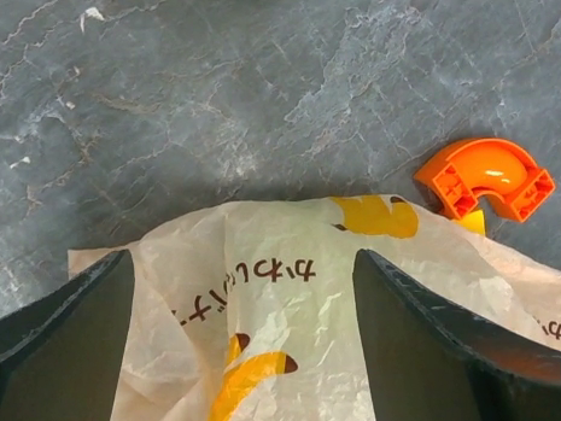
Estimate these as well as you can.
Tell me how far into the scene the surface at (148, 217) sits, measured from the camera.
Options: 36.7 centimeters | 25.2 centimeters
25.2 centimeters
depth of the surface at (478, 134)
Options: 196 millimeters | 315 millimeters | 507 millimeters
315 millimeters
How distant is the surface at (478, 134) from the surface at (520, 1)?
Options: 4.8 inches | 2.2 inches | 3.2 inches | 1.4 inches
3.2 inches
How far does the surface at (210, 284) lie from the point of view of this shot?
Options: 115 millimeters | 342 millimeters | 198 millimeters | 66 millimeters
198 millimeters
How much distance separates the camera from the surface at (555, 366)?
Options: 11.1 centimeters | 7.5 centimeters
7.5 centimeters
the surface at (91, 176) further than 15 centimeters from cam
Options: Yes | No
Yes
